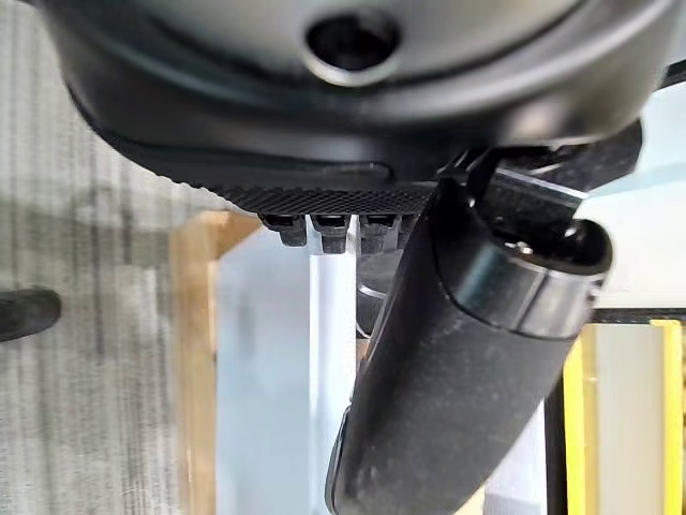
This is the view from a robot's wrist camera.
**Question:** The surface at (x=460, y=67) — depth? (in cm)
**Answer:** about 4.5 cm

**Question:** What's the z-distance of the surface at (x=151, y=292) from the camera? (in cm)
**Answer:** about 55.2 cm

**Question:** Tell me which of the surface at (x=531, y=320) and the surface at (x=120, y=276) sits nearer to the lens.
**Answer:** the surface at (x=531, y=320)

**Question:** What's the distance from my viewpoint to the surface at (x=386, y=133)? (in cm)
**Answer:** about 5.3 cm

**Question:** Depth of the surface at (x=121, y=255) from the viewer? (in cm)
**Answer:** about 52.5 cm

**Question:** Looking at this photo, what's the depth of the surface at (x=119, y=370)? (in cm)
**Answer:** about 52.4 cm

